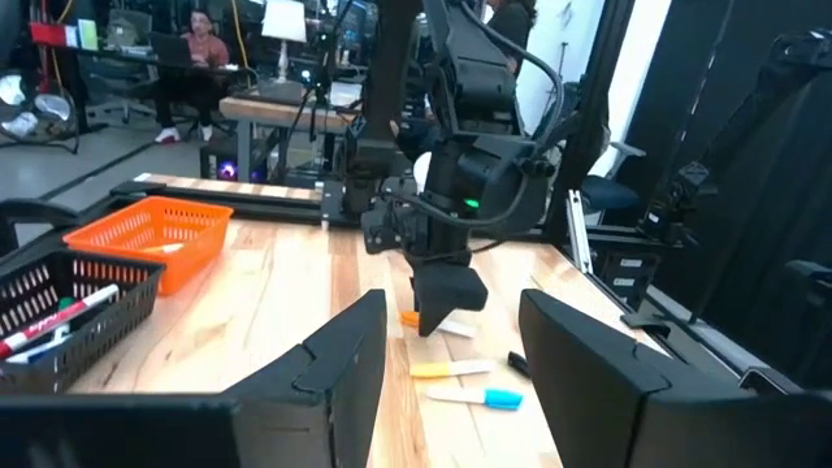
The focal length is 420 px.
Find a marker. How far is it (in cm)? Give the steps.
Pixel: (498, 398)
Edges: (428, 389), (521, 402)
Size in the image = sqrt((521 - 428)^2 + (402 - 389)^2) = 94 px
Real size ≈ 8.3 cm
Depth = focal length * real size / size in the image = 420 * 8.3 / 94 = 37.1 cm
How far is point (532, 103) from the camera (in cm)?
385.2
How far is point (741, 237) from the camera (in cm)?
210.1
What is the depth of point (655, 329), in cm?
54.2
